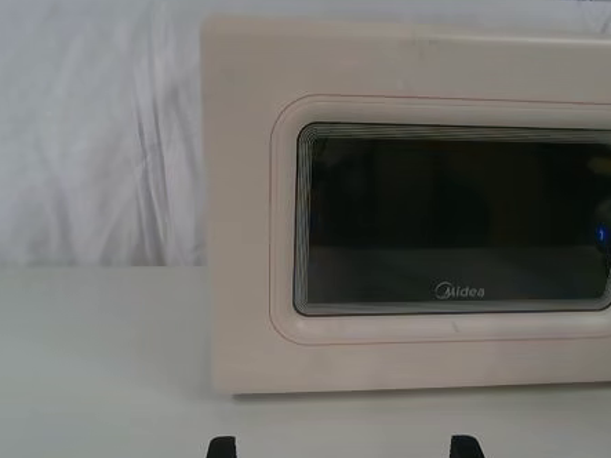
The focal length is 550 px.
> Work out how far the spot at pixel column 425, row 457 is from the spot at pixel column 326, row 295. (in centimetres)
12.1 cm
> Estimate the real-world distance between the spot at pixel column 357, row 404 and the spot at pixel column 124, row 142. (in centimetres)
43.2 cm
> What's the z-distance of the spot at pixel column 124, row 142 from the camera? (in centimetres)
65.4 cm
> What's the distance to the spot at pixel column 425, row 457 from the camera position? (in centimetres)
33.9 cm
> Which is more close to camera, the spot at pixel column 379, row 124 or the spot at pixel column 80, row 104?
the spot at pixel column 379, row 124
